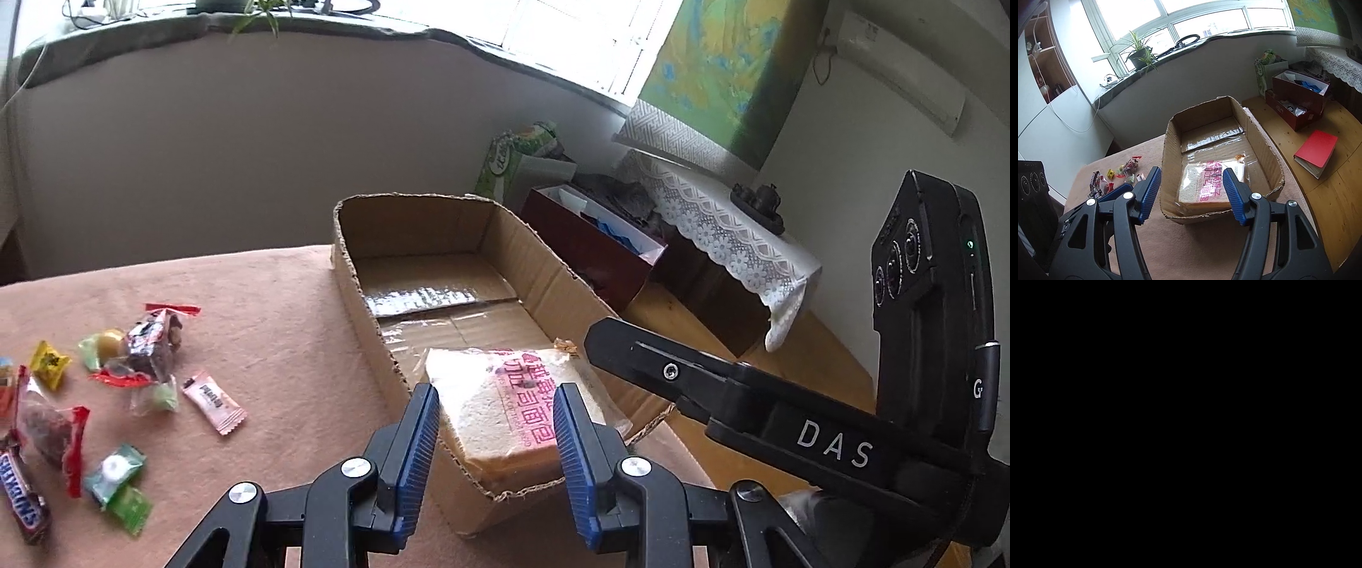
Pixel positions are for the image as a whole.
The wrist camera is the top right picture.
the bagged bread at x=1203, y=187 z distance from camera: 18.3 cm
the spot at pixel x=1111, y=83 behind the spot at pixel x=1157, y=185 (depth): 81.2 cm
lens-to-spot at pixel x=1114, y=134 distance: 90.8 cm
